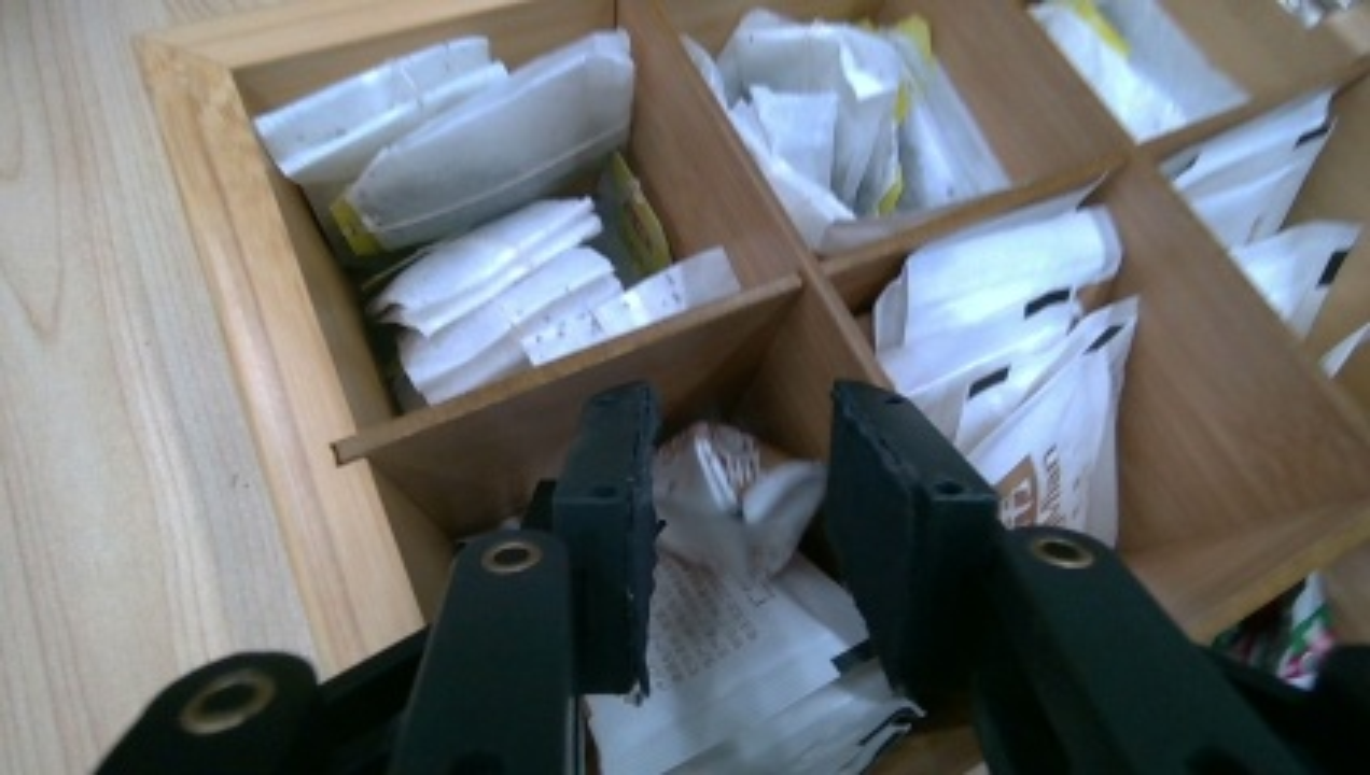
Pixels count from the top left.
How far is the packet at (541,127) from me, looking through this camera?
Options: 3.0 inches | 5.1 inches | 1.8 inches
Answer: 5.1 inches
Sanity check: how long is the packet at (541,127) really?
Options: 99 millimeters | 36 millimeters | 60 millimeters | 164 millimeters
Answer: 60 millimeters
